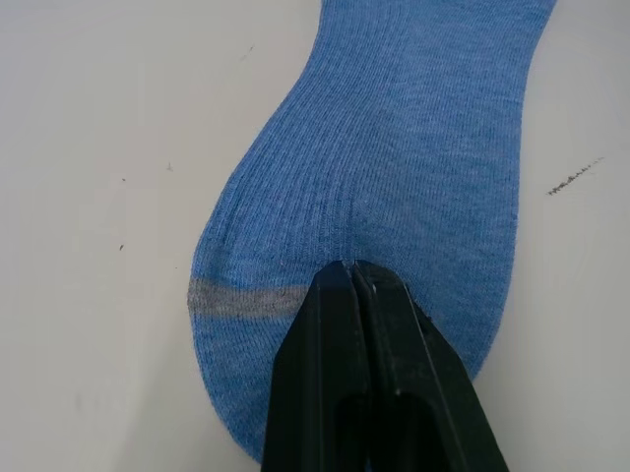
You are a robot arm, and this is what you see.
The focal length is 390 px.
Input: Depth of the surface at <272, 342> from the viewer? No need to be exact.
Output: 9 centimeters, roughly.
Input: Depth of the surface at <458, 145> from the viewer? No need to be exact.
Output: 11 centimeters, roughly.
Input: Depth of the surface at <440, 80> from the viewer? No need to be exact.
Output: 12 centimeters, roughly.
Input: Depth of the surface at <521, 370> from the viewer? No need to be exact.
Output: 9 centimeters, roughly.
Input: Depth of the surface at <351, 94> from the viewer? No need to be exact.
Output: 12 centimeters, roughly.
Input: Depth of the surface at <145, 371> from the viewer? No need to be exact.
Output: 11 centimeters, roughly.
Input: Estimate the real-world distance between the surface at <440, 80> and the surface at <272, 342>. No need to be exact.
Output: About 9 centimeters apart.
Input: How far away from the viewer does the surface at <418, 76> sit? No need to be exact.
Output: About 12 centimeters from the camera.
